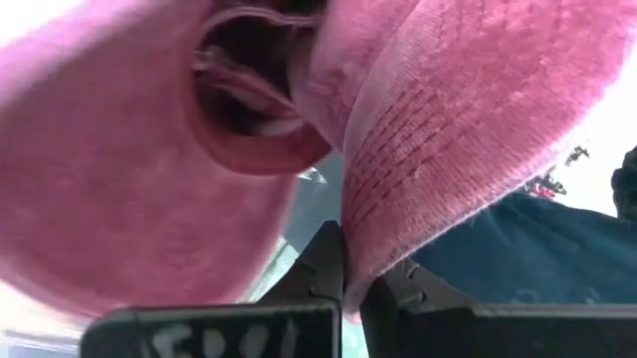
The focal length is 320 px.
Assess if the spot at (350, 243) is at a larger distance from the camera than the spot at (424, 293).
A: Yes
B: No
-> A
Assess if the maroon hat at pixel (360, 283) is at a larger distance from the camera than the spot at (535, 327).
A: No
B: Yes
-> B
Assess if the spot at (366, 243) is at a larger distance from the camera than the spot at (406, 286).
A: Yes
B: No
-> A
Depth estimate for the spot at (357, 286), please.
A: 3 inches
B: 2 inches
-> A
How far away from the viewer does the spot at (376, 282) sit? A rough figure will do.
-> 3 inches
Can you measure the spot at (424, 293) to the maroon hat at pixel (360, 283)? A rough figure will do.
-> 1 inch
